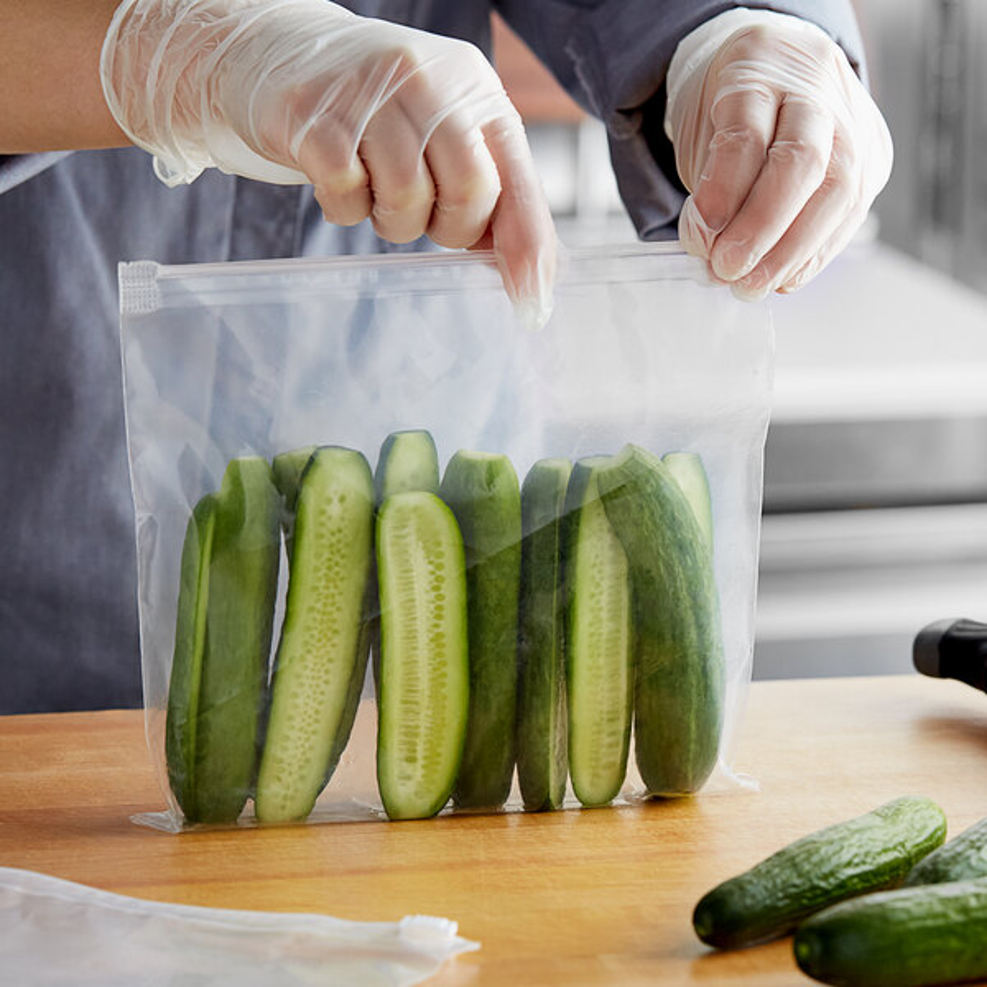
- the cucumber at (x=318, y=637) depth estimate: 65.6 cm
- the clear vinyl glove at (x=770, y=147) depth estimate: 69.6 cm
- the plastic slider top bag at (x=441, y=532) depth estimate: 65.8 cm
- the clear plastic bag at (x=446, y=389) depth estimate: 67.3 cm
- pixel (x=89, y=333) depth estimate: 87.1 cm
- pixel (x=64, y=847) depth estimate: 66.0 cm
